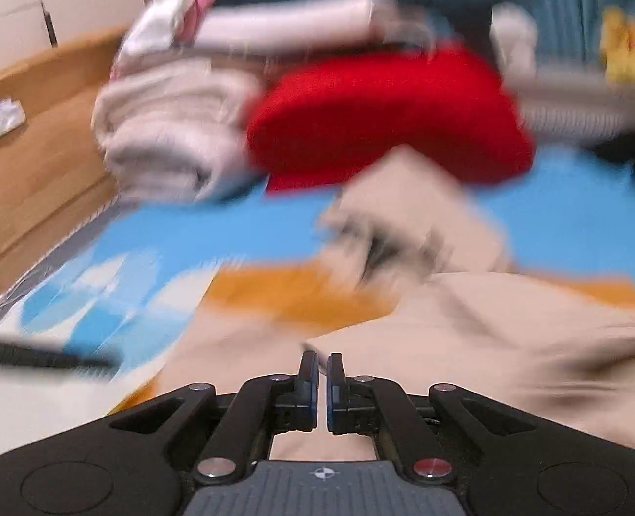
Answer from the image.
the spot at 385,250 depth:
47.7 centimeters
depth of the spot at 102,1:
99.2 centimeters
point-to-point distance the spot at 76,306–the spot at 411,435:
73.9 centimeters
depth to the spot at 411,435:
6.6 centimeters
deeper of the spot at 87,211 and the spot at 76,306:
The spot at 87,211
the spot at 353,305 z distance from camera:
40.6 centimeters
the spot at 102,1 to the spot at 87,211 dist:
86.6 centimeters
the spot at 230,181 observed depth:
84.4 centimeters
